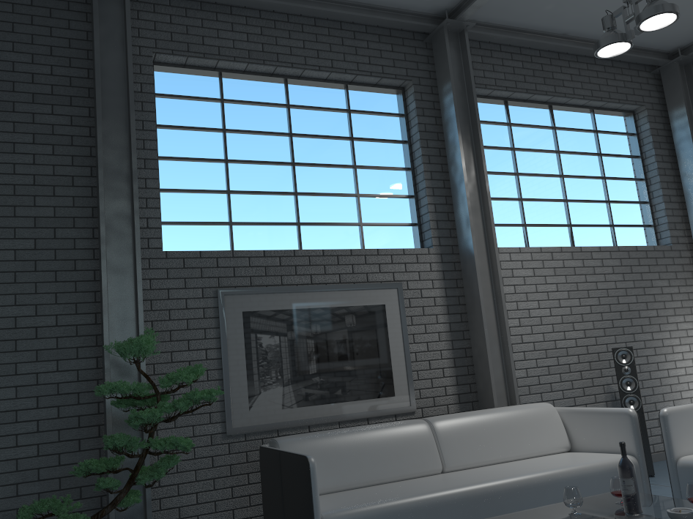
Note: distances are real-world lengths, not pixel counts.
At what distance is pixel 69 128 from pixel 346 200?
7.11 ft

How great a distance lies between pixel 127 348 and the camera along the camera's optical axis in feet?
9.88

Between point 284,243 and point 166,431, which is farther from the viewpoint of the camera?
point 284,243

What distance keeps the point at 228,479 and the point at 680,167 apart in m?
5.37

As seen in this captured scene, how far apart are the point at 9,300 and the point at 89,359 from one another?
2.01ft

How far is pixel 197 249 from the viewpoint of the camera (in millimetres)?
4792

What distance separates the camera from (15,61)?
4344 mm

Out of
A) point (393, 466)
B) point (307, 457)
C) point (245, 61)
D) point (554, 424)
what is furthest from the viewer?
point (245, 61)

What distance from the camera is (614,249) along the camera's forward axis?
6237 millimetres

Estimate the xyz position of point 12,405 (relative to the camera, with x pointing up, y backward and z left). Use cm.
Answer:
(-89, -393, 204)

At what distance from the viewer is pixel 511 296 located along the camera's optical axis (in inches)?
222

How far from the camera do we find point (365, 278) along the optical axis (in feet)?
16.7

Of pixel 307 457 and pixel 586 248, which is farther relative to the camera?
pixel 586 248

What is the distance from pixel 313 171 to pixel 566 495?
10.5 feet

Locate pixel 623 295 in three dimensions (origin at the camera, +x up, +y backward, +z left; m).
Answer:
(-0.34, -6.16, -2.61)

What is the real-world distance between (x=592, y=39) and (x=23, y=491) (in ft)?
20.0

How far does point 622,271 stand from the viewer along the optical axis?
6219 millimetres

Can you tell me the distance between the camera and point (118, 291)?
162 inches

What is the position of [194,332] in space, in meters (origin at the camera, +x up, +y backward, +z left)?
(-0.51, -4.47, 1.05)

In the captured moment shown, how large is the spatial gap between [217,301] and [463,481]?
205 centimetres

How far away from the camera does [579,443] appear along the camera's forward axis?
4.51 m

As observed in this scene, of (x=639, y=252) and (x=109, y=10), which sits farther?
(x=639, y=252)

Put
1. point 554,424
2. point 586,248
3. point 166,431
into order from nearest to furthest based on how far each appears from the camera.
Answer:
point 166,431
point 554,424
point 586,248
